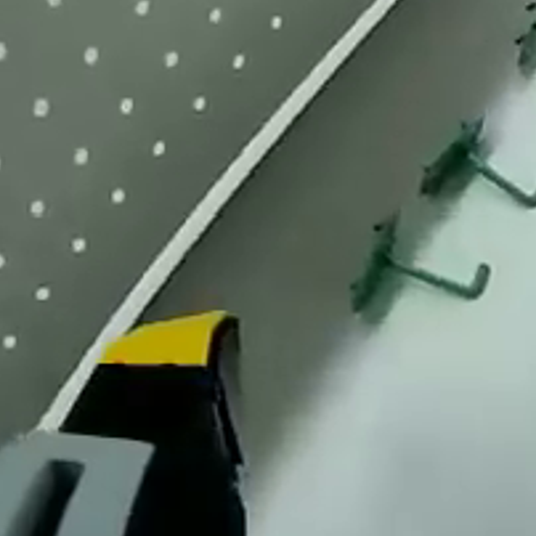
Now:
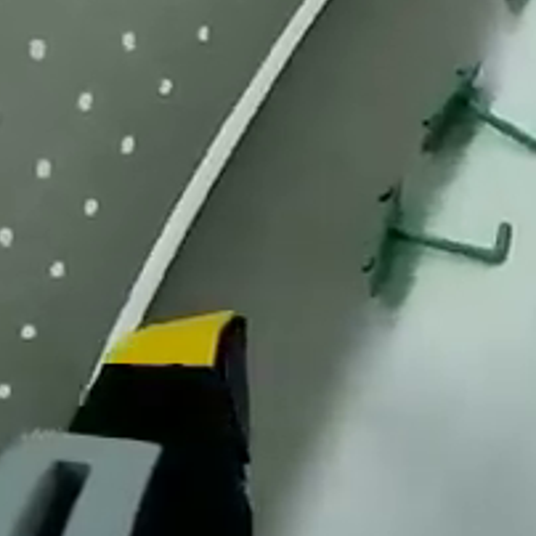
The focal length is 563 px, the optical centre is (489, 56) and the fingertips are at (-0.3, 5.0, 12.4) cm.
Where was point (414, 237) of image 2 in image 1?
[402, 268]
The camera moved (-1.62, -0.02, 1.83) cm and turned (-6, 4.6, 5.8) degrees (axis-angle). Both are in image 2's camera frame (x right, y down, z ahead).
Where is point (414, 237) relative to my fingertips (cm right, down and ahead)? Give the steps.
In image 1: (402, 268)
Lens distortion: large, but it mostly cancels out here
With the camera's turn undone = (402, 268) rotated by (6, -4.6, -5.8) degrees = (378, 215)
Disparity in x = 378 − 414 = -36 px
Pixels from centre = 378 − 489 = -111 px
Depth = (focal length × move right − pixels from centre × move ahead) / disparity = (563 × (-1.62) − (-111) × 1.83) / (-36) = (-912.06 − (-203.13)) / (-36) = -708.93 / (-36) = 19.7 cm
Right of the camera ≈ -2.7 cm
Down from the camera ≈ 6.6 cm
From the fingertips = (right, down, depth) − fingertips = (-2.7, 6.6, 19.7) − (-0.3, 5.0, 12.4) = (-2.4, 1.6, 7.3) cm
Between the fingers? no
